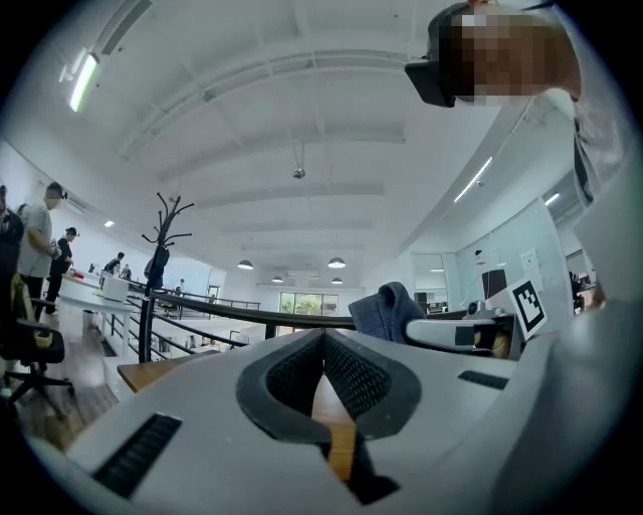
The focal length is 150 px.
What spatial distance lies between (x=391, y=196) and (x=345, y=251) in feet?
11.120

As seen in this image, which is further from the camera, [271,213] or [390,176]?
[271,213]

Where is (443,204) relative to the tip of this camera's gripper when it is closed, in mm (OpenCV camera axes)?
(2106, -979, 2067)

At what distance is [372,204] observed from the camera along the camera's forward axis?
4.539 metres

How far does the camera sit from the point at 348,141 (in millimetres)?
2845

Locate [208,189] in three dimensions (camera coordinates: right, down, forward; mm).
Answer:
(-3510, -2079, 3780)

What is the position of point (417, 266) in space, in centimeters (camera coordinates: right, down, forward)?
(297.1, 27.5, 433.1)

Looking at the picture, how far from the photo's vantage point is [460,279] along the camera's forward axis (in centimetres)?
382.6

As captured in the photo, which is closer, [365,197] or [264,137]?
[264,137]

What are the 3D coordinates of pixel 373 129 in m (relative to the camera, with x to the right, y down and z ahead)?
(1.057, -2.703, 2.553)

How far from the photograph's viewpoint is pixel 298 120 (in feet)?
7.911

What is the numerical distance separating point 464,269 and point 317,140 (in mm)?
5430

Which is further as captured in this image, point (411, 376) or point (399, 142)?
point (399, 142)

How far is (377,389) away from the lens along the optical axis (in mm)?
64

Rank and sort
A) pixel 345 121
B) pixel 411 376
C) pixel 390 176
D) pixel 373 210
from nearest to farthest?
pixel 411 376
pixel 345 121
pixel 390 176
pixel 373 210

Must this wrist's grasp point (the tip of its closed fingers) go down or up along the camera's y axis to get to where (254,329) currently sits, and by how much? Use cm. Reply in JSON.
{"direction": "down", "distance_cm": 308.3}

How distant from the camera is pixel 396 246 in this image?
13.396 feet

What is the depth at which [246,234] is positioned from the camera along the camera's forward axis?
5.861m

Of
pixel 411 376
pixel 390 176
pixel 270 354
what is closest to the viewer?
pixel 411 376

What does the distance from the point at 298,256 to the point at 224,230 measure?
3.552 meters

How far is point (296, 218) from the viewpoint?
17.266 feet

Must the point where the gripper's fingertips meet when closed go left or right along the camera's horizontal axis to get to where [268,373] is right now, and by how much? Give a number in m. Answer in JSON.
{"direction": "left", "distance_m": 0.036}

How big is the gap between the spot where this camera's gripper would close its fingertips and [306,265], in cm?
731.1

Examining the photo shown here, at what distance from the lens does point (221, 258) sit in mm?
5857

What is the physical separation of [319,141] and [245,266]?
4.998m

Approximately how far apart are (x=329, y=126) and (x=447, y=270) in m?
5.205

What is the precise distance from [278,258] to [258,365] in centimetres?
756.5
